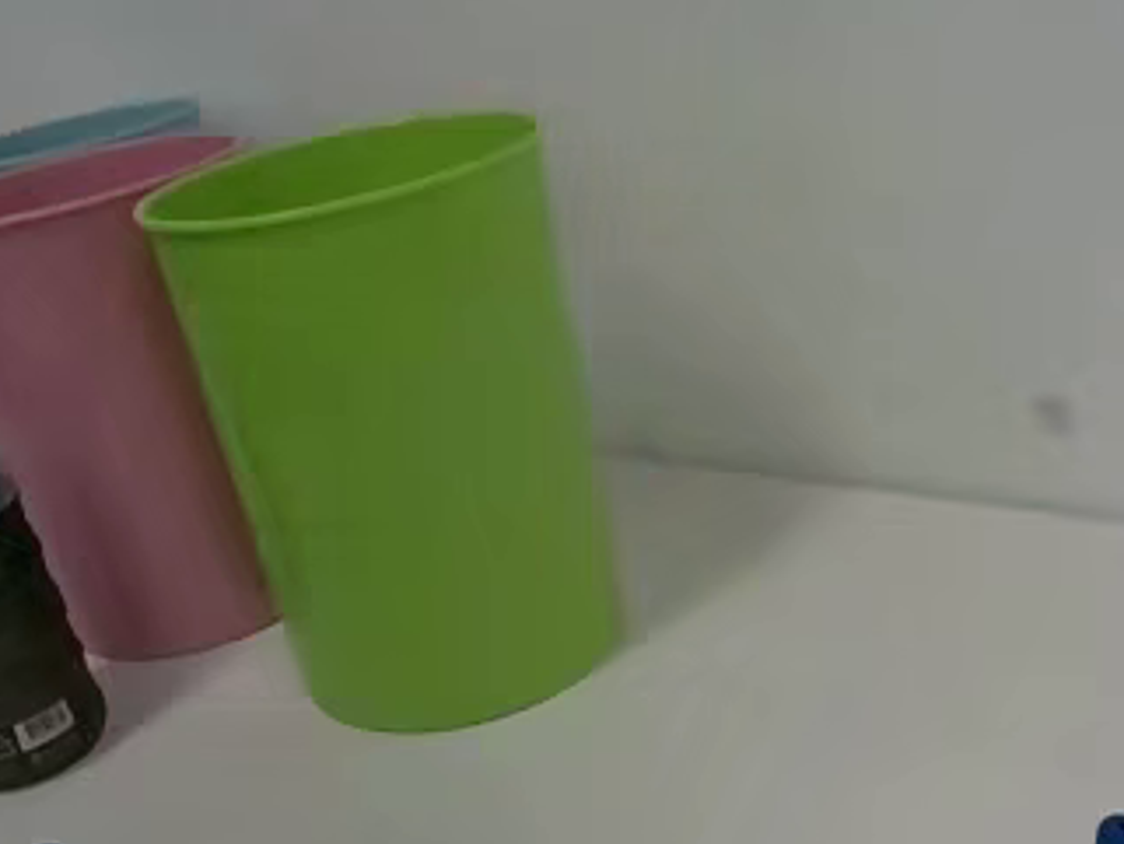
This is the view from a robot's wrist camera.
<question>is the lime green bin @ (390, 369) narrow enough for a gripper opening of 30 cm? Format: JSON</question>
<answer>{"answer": true}</answer>
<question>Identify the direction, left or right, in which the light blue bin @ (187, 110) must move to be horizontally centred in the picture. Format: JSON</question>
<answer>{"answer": "right"}</answer>
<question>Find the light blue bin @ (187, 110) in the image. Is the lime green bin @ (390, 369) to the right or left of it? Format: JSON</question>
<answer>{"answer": "right"}</answer>
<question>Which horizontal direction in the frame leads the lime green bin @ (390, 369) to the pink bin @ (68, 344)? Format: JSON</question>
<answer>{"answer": "left"}</answer>
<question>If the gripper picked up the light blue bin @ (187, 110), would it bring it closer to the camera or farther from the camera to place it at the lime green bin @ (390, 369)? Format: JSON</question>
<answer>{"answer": "closer"}</answer>
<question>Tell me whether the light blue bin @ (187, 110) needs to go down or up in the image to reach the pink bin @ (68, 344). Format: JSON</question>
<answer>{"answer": "down"}</answer>
